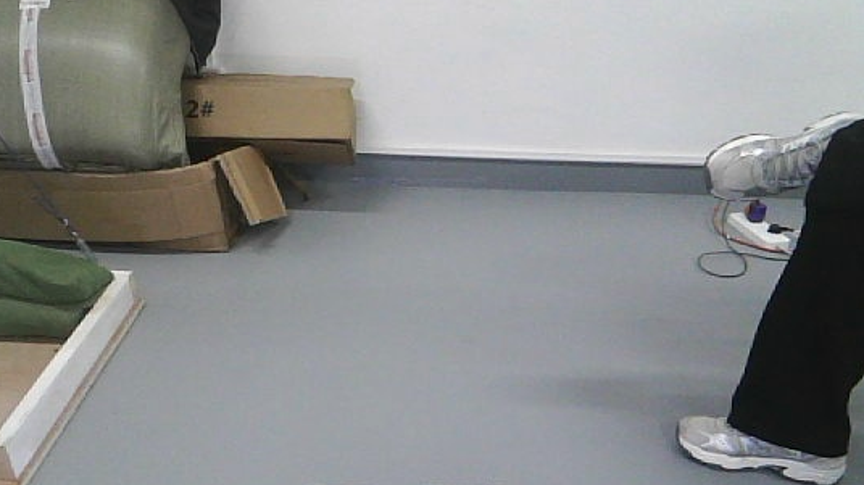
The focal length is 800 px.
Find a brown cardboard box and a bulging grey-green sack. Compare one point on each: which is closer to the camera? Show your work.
Brown cardboard box: at (299, 118), depth ≈ 231.5 cm
Bulging grey-green sack: at (112, 39), depth ≈ 203.0 cm
Compare the depths: 203.0 < 231.5
Closer to the camera: bulging grey-green sack
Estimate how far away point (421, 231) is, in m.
2.412
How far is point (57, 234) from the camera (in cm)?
222.8
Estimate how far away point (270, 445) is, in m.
1.540
